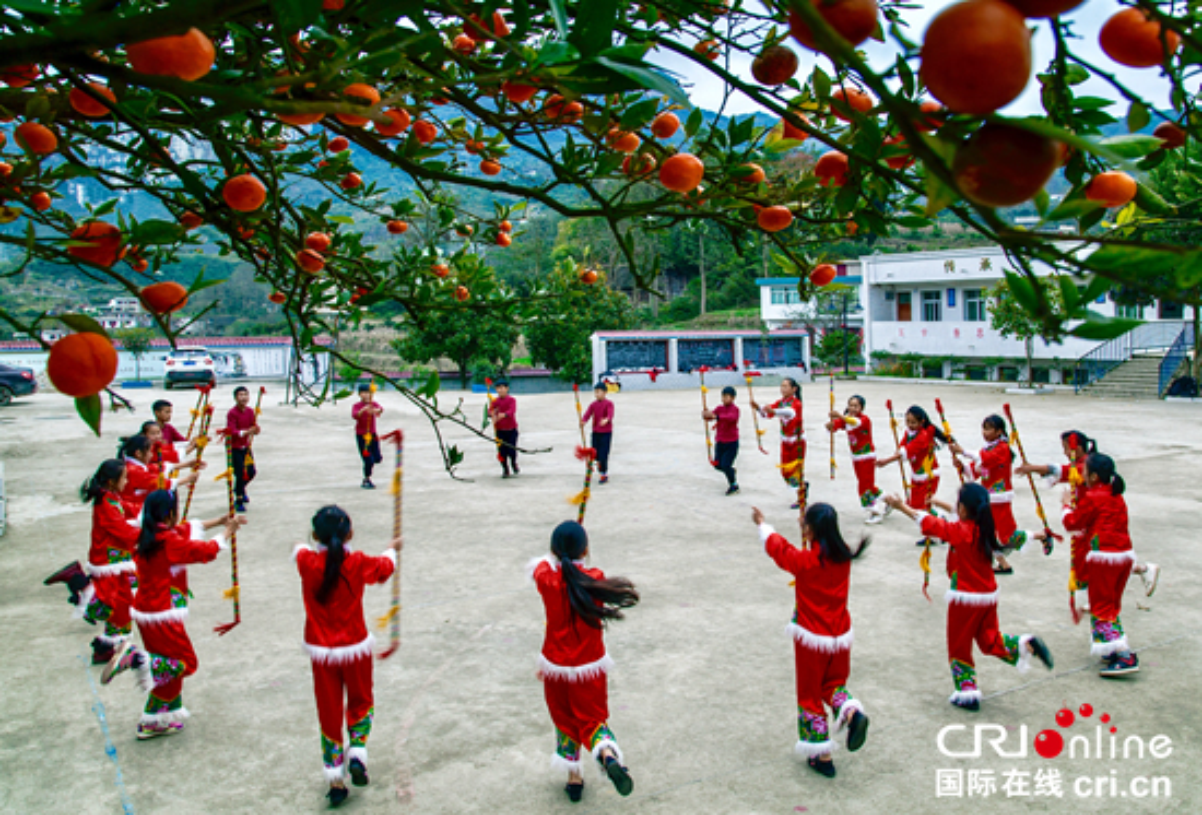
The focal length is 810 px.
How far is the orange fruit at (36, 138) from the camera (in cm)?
177.1
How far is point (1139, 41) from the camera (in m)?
1.16
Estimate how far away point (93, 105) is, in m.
1.85
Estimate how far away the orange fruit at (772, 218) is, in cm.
196.3
